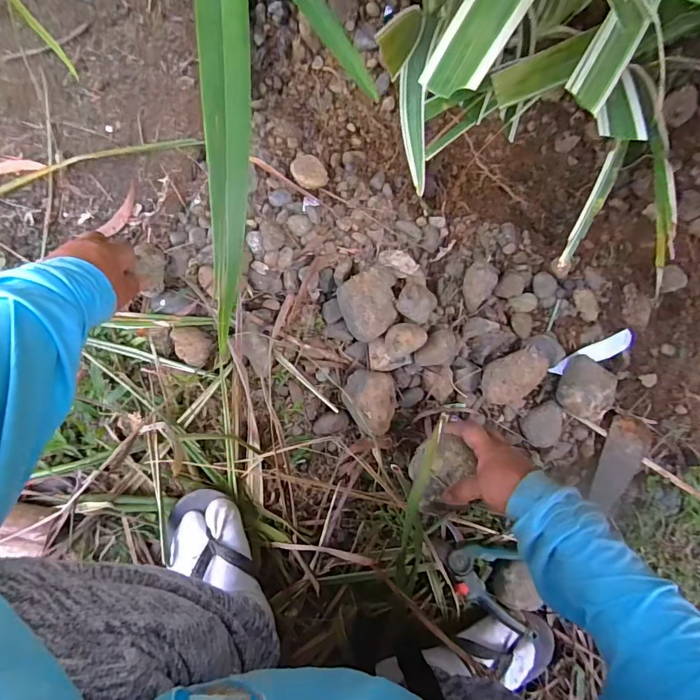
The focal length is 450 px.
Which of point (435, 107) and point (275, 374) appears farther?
point (275, 374)

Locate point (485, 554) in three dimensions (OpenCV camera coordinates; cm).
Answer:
(17.2, 26.2, 54.6)

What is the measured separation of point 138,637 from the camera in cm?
24.4

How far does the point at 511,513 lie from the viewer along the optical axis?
430 mm

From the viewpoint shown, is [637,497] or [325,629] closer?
[325,629]

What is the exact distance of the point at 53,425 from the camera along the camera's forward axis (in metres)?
0.34

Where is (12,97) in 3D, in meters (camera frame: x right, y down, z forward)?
(-0.378, -0.278, 0.527)

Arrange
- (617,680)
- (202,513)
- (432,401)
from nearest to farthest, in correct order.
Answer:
(617,680)
(202,513)
(432,401)

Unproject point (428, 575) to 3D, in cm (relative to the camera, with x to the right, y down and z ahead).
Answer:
(10.2, 29.5, 55.6)

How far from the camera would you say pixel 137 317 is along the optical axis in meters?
0.53

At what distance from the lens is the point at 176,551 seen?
51.1cm

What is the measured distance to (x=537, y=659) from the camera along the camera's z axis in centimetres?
54.2

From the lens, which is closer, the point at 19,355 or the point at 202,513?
the point at 19,355

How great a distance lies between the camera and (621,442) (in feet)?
1.93

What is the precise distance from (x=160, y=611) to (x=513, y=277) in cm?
51.4

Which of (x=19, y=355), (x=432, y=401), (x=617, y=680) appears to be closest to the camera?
(x=19, y=355)

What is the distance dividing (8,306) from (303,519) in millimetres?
385

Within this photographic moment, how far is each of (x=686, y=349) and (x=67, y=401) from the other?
2.395 ft

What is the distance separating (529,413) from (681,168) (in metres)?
0.37

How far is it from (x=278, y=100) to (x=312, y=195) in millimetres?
145

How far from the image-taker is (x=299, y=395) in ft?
1.83

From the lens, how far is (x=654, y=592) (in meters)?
0.34

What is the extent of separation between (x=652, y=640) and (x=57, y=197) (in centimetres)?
72.3
